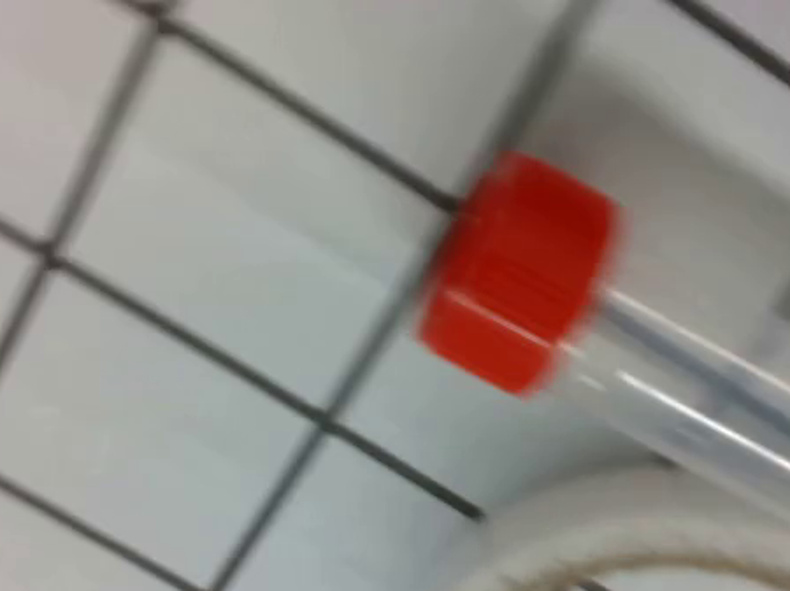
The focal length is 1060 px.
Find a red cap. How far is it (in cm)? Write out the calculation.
Location: (518, 270)
Opposite edges: (467, 370), (572, 178)
Size in pixels = sqrt((572 - 467)^2 + (370 - 178)^2) = 219 px
Actual size: about 2.8 cm
Depth = focal length * actual size / size in pixels = 1060 * 2.8 / 219 = 13.6 cm
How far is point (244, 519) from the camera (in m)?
0.18
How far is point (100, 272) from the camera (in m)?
0.17
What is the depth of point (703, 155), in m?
0.16
